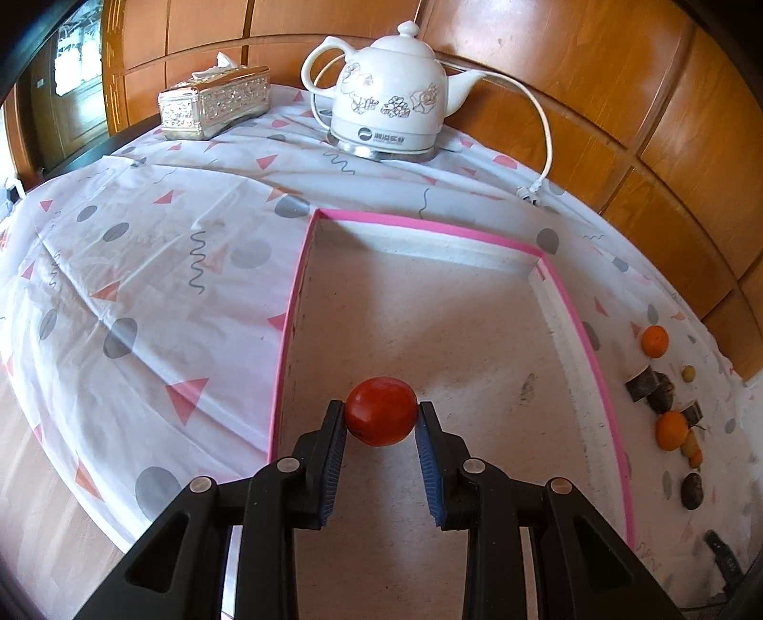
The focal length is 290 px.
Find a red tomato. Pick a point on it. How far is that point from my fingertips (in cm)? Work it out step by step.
Where the fingertips would meet: at (378, 408), depth ≈ 13.1 cm
Red tomato: at (380, 409), depth ≈ 10.8 cm
Ahead = object depth − fingertip depth = 10.8 − 13.1 = -2.3 cm
Right of the fingertips ≈ 0.1 cm
Down from the fingertips ≈ -0.6 cm
Straight-line distance = √(ahead² + right² + down²) = √((-2.3)² + 0.1² + (-0.6)²) = 2.4 cm
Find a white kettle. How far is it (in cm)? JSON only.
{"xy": [393, 95], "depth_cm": 24.9}
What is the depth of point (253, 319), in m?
0.161
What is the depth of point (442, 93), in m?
0.261
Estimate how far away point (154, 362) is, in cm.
13.0
